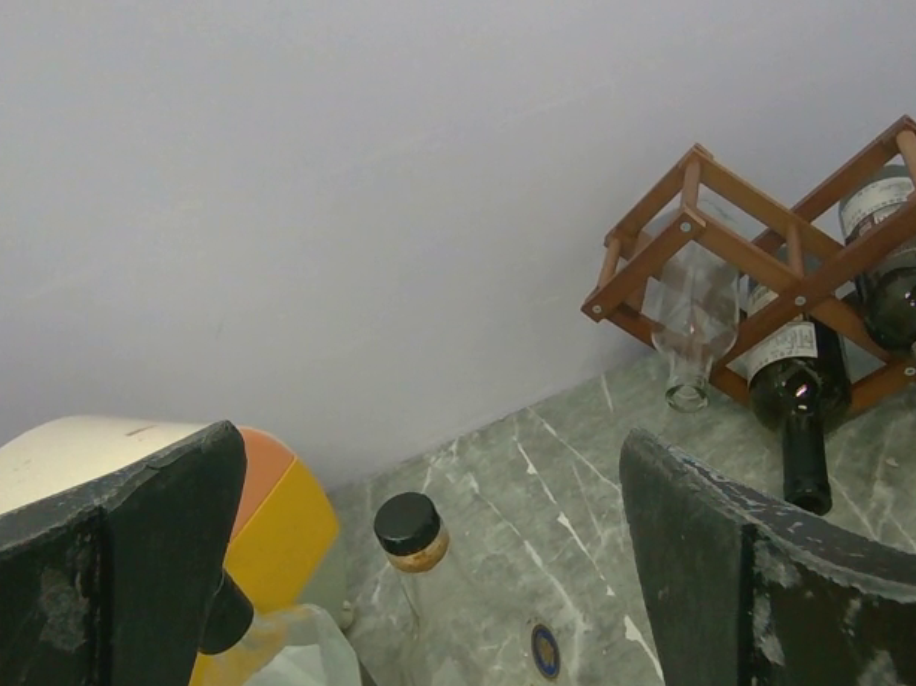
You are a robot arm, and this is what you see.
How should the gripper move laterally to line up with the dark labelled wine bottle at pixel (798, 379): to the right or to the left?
right
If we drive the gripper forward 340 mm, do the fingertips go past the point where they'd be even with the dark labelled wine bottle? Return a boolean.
True
